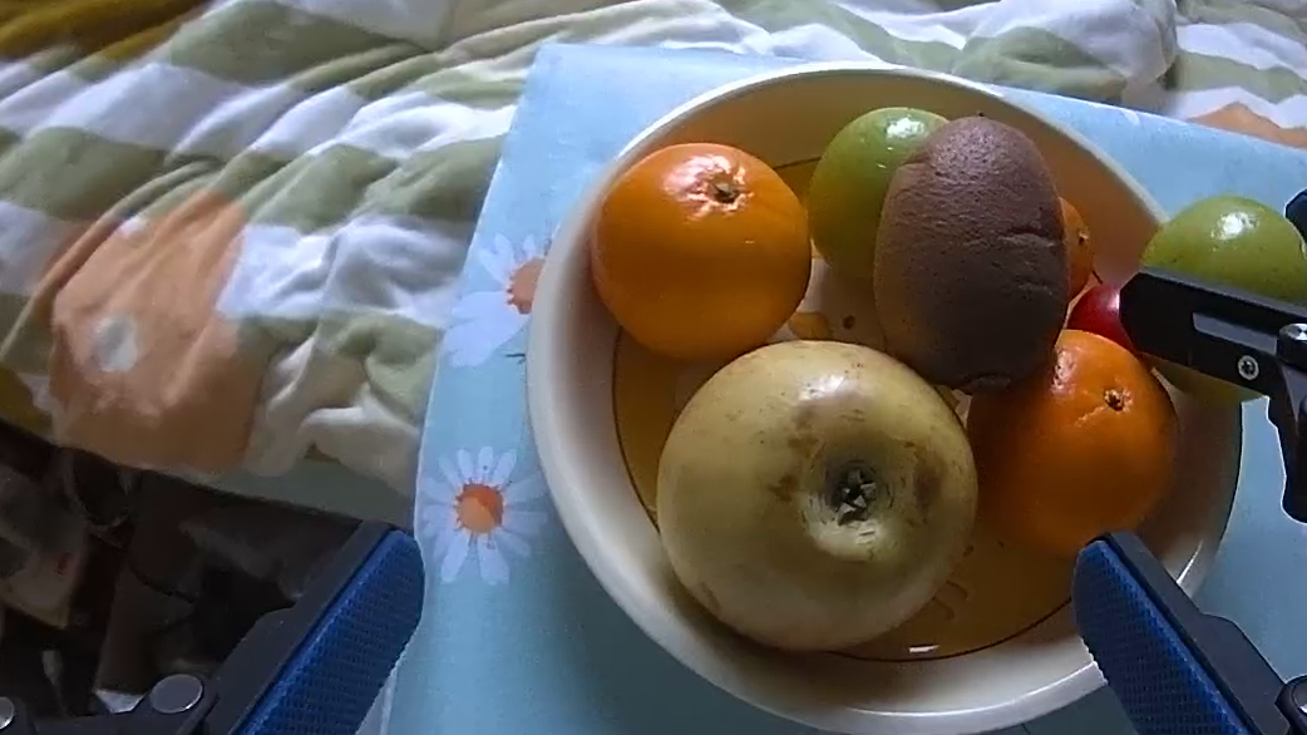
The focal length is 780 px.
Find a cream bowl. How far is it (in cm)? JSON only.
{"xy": [601, 399], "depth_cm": 20.5}
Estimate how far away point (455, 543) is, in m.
0.19
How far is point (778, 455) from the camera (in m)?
0.14
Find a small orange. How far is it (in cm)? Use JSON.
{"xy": [698, 241], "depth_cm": 18.4}
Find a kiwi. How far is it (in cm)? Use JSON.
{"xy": [970, 235], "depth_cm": 16.1}
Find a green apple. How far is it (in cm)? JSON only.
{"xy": [852, 178], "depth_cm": 20.3}
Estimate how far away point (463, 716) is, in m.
0.17
